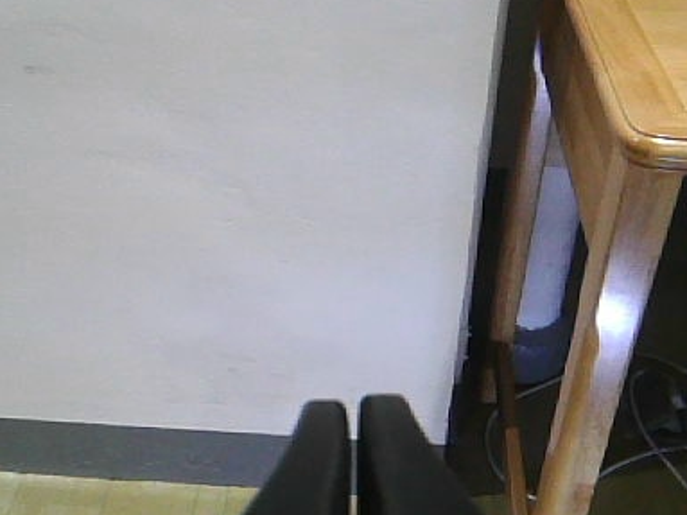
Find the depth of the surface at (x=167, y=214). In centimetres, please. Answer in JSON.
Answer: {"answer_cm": 97.9}
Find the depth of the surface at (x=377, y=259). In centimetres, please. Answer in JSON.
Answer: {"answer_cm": 99.9}
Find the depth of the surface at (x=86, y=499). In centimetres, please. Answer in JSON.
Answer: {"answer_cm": 121.0}
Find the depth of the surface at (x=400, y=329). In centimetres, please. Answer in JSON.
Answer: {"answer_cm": 106.1}
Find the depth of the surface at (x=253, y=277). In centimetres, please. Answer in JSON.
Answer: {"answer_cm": 102.5}
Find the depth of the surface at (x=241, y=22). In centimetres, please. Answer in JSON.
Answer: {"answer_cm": 83.8}
